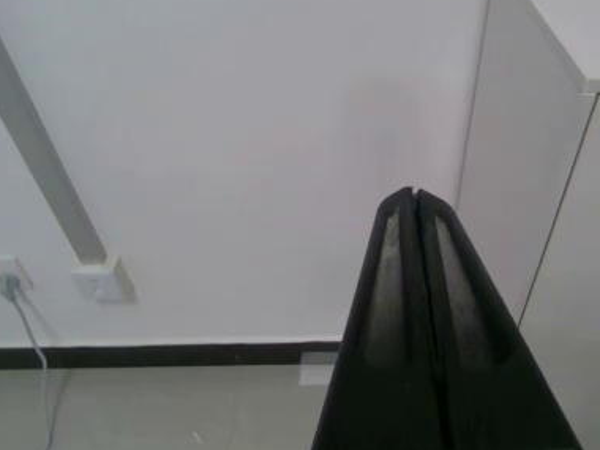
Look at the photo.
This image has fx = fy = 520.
Question: Do you think the point at (506, 169) or the point at (86, 79) is closer to the camera?
Answer: For the point at (506, 169) versus the point at (86, 79), closer to the camera is the point at (506, 169).

Question: Which is closer to where the photo was taken from, the point at (243, 389) or the point at (509, 70)?
Answer: Comparing the point at (243, 389) and the point at (509, 70), the smaller distance from the camera belongs to the point at (509, 70).

Question: Can you tell how far the point at (217, 97) is from the camera?
Answer: Seen from the camera, the point at (217, 97) lies at a depth of 24.3 inches.

Question: How far does the point at (376, 98) lie from the point of view of this shot?
Answer: Looking through the camera, the point at (376, 98) is about 23.6 inches away.

Question: Where along the depth axis is the point at (393, 71), counting from the camera?
Answer: The distance between the lens and the point at (393, 71) is 22.6 inches.

